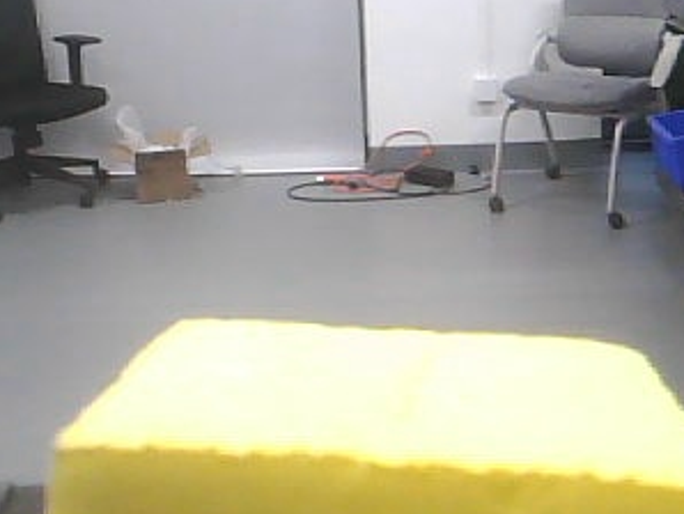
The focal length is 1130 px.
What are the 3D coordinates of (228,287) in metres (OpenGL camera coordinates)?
(-0.348, -0.095, -3.500)

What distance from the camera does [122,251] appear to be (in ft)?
12.515

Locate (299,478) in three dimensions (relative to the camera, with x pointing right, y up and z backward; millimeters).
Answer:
(-3, -14, -72)

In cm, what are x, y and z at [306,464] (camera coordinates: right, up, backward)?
(-0.2, -1.3, -7.2)

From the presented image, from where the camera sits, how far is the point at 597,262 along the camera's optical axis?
3.373m

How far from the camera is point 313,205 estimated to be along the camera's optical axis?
4.232 metres

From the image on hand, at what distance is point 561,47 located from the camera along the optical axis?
402.6cm

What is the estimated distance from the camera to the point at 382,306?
327.8cm

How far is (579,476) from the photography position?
72mm

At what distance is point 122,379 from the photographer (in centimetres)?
8.5

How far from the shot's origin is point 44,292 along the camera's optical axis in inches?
135.02

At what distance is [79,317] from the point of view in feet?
10.624

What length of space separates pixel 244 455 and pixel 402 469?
0.40 inches
